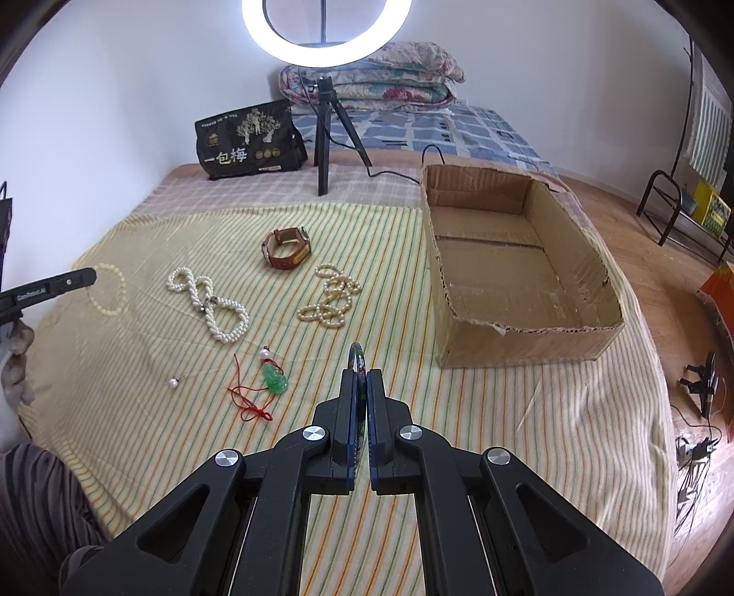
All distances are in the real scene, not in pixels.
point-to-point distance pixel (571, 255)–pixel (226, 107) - 102.1 cm.
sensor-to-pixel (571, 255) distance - 24.3 cm.
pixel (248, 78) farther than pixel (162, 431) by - 55.5 cm.
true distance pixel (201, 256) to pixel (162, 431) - 23.5 cm.
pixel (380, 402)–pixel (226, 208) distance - 43.5 cm.
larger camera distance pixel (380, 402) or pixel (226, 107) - Pixel (226, 107).
